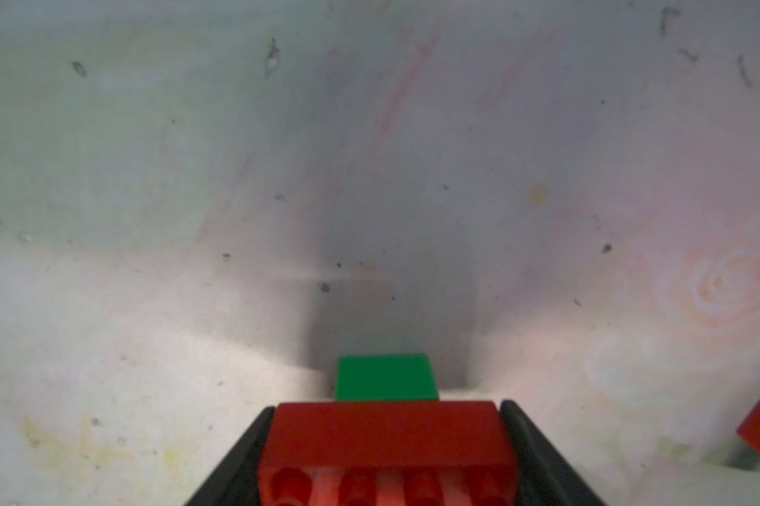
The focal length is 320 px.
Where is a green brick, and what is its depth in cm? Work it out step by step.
Position in the image: (386, 378)
Opposite edges: (336, 380), (433, 376)
Apparent span = √((433 − 336)² + (380 − 376)²) = 97 px
True span ≈ 3.2 cm
Depth = focal length × true span ÷ apparent span = 320 × 3.2 ÷ 97 = 10.6 cm
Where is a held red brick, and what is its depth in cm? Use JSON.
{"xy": [386, 435], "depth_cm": 8.0}
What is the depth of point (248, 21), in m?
0.079
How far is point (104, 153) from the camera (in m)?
0.085
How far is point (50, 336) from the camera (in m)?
0.099
